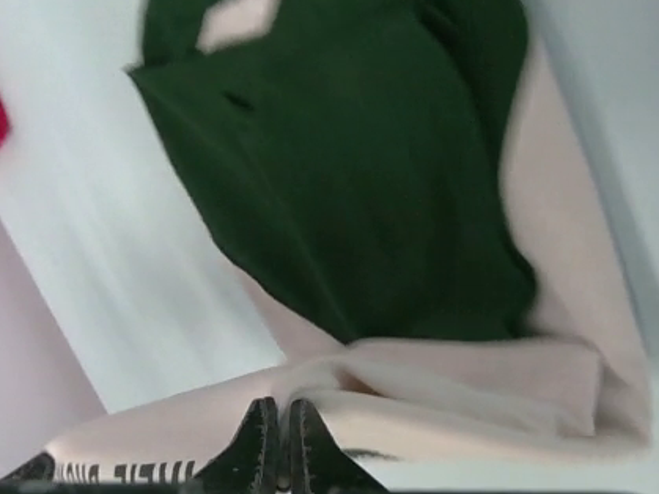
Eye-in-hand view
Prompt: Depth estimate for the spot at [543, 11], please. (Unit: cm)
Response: 23.6 cm

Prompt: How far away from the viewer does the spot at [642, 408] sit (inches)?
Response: 10.7 in

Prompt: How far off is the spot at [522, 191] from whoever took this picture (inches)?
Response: 10.4 in

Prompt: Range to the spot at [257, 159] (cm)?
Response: 35.0 cm

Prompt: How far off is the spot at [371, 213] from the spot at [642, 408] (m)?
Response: 0.151 m

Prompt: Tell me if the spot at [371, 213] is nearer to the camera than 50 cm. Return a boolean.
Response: true

